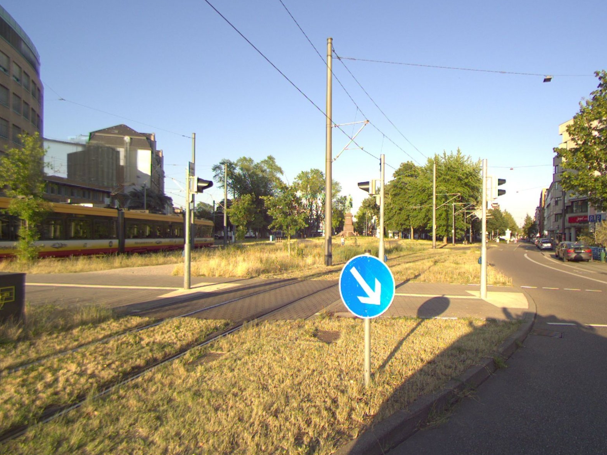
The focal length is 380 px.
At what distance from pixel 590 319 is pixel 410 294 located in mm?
3725

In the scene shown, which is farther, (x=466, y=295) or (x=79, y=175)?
(x=79, y=175)

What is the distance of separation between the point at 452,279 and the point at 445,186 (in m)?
54.8

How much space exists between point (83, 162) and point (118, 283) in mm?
75315

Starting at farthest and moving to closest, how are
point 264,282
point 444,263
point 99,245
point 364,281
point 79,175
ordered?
point 79,175, point 99,245, point 444,263, point 264,282, point 364,281

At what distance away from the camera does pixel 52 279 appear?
11.5 metres

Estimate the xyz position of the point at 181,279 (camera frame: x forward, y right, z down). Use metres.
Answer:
(10.58, -3.27, 1.36)

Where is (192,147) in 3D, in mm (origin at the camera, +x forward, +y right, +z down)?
(38867, -10947, -7644)

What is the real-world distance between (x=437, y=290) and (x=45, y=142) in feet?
246

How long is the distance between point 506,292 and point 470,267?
20.0 ft

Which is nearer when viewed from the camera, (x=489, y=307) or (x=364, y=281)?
(x=364, y=281)

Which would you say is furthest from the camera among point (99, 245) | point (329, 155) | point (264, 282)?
point (99, 245)

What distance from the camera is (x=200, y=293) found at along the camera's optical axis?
9.39 meters

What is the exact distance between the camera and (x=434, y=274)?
561 inches

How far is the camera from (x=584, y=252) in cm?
2779

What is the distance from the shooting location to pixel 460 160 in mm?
64638

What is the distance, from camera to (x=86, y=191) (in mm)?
79157

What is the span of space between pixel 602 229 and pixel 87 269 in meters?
33.2

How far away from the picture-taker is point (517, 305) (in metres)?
8.07

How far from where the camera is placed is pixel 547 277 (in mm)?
14265

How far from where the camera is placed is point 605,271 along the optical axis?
720 inches

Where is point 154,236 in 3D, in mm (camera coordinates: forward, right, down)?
(33704, -12704, 793)

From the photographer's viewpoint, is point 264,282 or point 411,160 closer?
point 264,282
